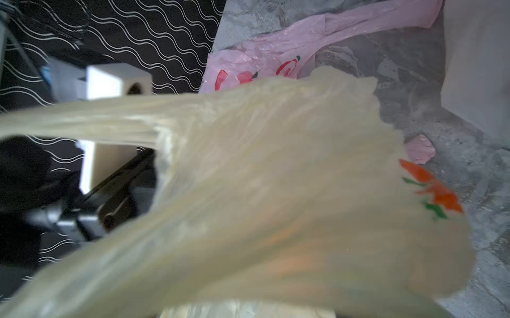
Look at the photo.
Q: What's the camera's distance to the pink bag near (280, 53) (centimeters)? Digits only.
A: 36
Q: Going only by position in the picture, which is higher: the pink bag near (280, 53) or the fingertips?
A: the pink bag near (280, 53)
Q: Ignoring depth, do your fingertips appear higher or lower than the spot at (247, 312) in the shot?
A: higher
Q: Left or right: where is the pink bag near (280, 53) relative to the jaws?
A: right
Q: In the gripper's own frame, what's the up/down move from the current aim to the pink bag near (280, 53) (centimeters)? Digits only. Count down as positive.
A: -10
